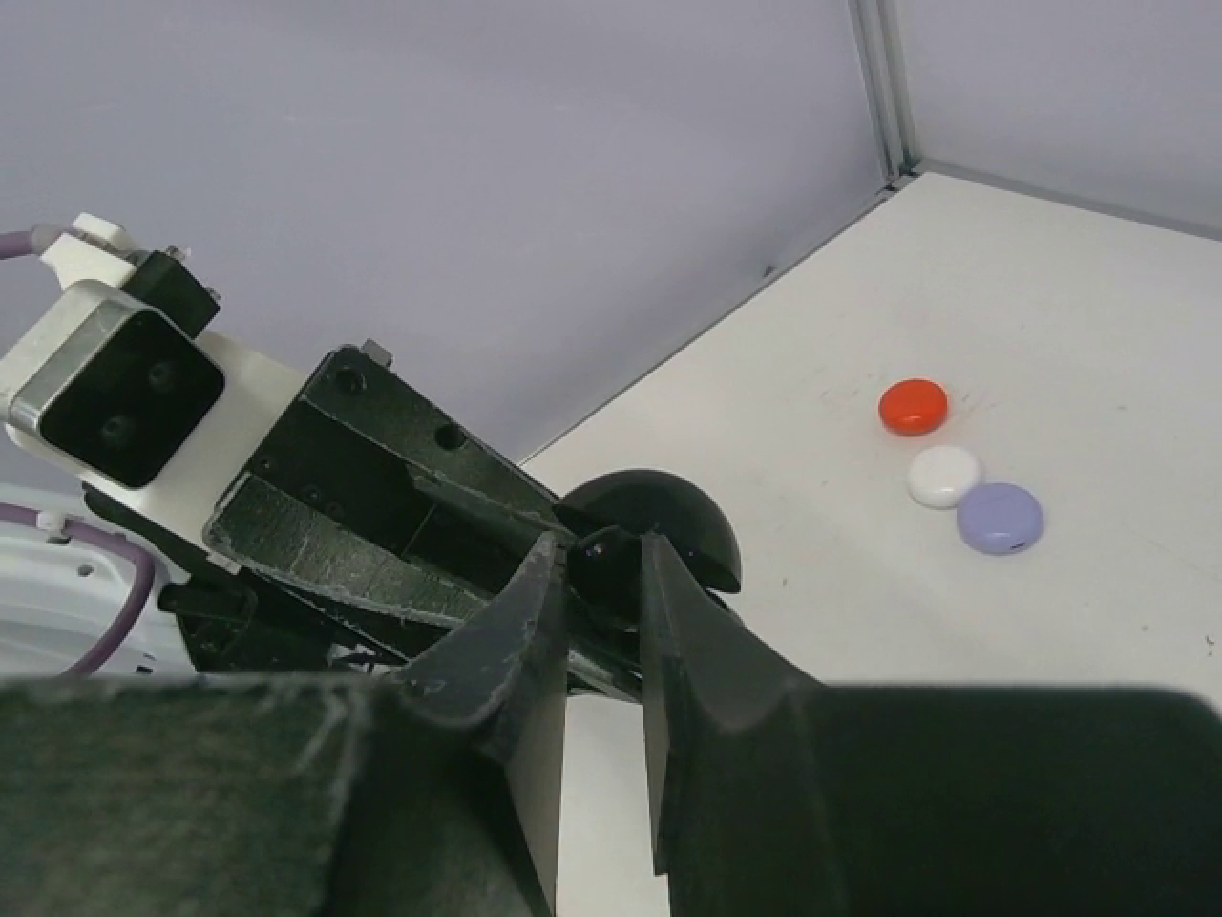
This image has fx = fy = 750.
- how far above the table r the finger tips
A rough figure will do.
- 332 millimetres
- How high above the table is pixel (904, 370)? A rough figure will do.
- 0 millimetres
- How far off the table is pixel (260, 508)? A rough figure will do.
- 344 millimetres
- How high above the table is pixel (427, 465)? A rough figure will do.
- 328 millimetres
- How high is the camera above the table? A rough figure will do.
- 440 millimetres
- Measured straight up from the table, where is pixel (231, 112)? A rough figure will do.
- 367 millimetres
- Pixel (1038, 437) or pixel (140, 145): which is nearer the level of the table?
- pixel (1038, 437)
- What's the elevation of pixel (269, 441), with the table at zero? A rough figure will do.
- 348 millimetres
